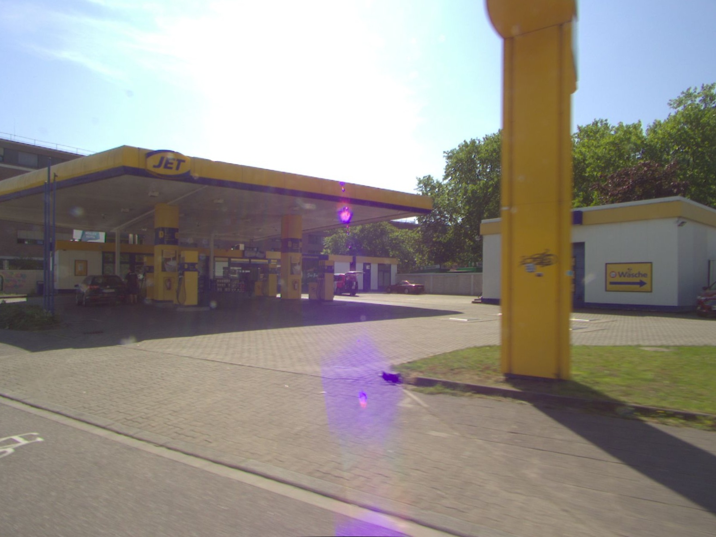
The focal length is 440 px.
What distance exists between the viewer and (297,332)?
12.2 metres

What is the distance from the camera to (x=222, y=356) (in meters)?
8.70

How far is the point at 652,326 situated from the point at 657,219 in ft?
21.6

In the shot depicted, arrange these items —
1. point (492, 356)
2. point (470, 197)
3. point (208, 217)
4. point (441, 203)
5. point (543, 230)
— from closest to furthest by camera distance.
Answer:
point (543, 230) → point (492, 356) → point (208, 217) → point (470, 197) → point (441, 203)

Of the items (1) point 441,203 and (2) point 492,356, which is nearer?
(2) point 492,356

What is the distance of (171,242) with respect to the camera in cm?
2056

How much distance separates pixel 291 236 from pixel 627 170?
2501cm

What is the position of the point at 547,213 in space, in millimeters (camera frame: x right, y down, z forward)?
(2466, -689, 5795)

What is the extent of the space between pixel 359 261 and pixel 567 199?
3978cm

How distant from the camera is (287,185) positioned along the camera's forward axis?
58.2ft

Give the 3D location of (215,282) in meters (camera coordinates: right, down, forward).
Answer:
(-11.37, 1.04, 34.61)

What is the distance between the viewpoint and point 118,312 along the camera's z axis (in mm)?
16667

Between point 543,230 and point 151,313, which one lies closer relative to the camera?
point 543,230

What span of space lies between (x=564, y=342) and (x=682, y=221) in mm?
16320

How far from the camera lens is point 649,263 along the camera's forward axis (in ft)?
60.5

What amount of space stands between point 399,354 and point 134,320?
9940mm

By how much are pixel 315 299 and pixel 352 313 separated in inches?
213

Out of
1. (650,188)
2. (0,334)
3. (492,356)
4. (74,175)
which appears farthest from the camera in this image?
(650,188)

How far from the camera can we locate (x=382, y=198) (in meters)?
20.9

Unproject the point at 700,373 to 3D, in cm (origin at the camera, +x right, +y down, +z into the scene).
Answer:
(472, 139, 614)

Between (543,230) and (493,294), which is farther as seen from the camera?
(493,294)

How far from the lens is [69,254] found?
29.7m

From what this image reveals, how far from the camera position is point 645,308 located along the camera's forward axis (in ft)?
60.9
